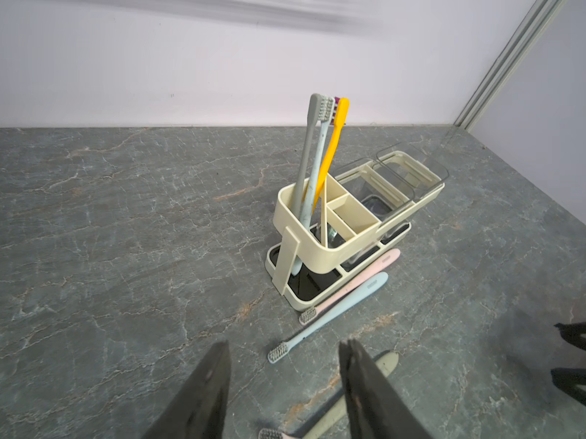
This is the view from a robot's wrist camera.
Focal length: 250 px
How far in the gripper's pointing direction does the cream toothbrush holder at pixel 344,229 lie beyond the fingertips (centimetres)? About 13.4 centimetres, forward only.
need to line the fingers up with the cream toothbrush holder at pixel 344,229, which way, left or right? Right.
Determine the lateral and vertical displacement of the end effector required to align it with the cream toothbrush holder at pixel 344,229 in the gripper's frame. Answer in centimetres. It's 5.8 centimetres to the right and 2.3 centimetres down in the gripper's frame.
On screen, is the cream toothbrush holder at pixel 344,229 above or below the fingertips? The cream toothbrush holder at pixel 344,229 appears above the fingertips in the photo.
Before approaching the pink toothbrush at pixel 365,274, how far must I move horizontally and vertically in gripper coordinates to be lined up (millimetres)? In gripper coordinates, pointing the fingers straight at the pink toothbrush at pixel 365,274 calls for a shift of 110 millimetres to the right and 120 millimetres down.
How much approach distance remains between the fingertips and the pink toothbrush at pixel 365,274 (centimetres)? 19.3 centimetres more.
